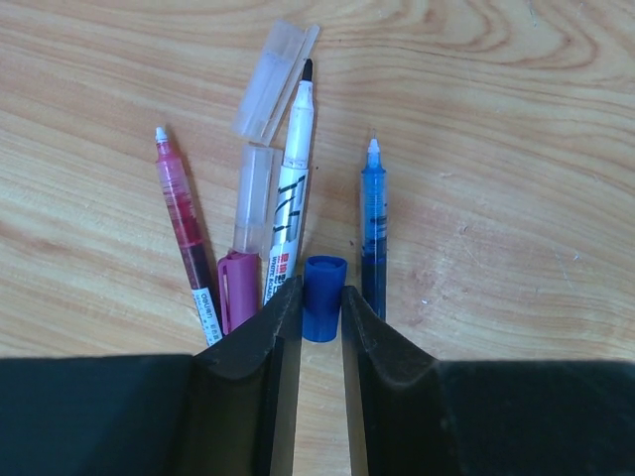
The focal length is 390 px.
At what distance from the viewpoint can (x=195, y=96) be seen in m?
0.142

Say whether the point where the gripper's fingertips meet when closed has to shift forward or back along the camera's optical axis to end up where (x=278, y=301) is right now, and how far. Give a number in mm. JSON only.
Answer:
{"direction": "back", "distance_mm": 32}

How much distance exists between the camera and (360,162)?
5.66 inches

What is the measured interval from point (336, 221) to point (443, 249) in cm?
4.2

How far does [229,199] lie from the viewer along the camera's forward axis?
15.2 centimetres

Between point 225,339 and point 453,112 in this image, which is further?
point 453,112

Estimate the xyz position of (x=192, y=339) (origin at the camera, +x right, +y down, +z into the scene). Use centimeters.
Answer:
(-5.8, 4.3, 17.0)

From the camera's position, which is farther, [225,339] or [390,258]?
[390,258]

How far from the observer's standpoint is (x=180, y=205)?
147 mm

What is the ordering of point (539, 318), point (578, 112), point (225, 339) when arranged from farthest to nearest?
1. point (539, 318)
2. point (578, 112)
3. point (225, 339)

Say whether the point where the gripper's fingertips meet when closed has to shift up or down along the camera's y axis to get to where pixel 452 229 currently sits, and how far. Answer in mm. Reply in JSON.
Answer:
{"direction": "up", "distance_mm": 23}

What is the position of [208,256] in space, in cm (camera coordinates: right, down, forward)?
(-4.7, 0.6, 15.9)

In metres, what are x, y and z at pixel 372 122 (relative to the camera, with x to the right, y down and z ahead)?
(0.018, -0.043, 0.139)

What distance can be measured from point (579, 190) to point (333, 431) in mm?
143

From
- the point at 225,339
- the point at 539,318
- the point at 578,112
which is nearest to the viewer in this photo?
the point at 225,339

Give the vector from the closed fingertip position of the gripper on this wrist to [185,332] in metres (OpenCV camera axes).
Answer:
(-0.060, 0.022, 0.020)

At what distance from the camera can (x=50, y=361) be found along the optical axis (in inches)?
1.37

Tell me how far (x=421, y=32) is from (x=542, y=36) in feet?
0.131

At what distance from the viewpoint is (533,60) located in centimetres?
13.0

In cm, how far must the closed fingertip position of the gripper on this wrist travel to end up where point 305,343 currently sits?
3.1

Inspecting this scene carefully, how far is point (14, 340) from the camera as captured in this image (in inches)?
7.03

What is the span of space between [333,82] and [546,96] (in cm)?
7.4

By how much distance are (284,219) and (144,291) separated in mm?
73

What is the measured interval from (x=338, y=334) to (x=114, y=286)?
0.099m

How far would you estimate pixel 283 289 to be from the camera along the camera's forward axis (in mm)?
132

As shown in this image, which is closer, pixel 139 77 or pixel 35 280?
pixel 139 77

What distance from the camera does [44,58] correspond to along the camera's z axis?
0.468 ft
